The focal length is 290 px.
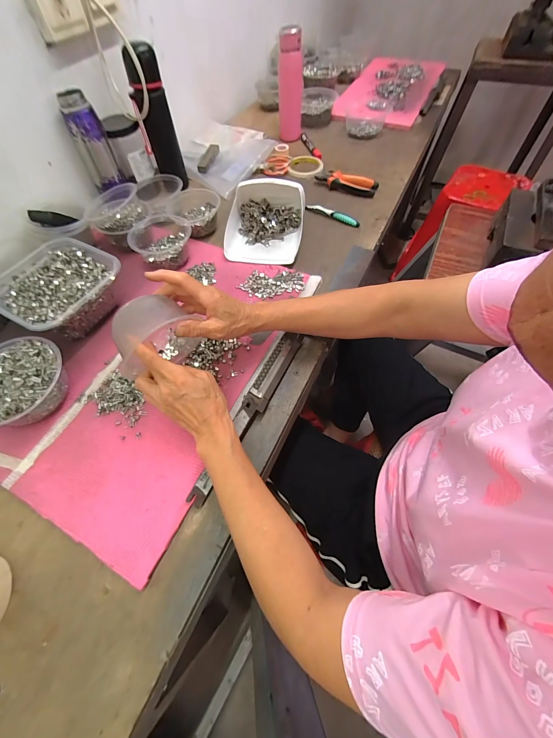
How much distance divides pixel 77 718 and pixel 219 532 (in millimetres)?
194

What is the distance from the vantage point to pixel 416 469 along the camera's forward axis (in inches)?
15.48

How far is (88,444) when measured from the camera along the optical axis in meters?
0.400

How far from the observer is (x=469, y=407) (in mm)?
314

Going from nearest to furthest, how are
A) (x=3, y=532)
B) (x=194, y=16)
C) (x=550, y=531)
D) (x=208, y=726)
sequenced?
(x=550, y=531) < (x=3, y=532) < (x=208, y=726) < (x=194, y=16)

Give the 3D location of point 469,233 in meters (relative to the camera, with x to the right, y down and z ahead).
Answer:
(0.433, -0.310, 0.669)

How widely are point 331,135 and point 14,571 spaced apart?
1.150 m

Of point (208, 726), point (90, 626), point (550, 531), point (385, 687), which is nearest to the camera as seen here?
point (550, 531)

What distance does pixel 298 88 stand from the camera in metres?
0.786

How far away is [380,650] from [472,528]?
0.108 metres

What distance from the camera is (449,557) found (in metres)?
0.251

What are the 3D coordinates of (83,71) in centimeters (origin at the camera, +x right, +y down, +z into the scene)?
(-37.9, -58.3, 53.5)

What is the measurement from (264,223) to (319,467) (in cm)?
51.7

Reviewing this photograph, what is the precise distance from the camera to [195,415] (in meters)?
0.344

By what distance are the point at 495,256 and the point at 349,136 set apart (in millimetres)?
579

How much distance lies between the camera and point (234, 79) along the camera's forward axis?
43.38 inches

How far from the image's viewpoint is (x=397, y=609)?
217 mm

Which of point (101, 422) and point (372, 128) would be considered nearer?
point (101, 422)

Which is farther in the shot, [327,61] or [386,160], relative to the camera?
[327,61]

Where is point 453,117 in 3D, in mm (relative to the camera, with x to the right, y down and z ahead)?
(734, -1054, 1215)

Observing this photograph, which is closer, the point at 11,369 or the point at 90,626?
the point at 90,626

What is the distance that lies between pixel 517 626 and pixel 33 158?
86.5 cm

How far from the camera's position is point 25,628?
12.38 inches
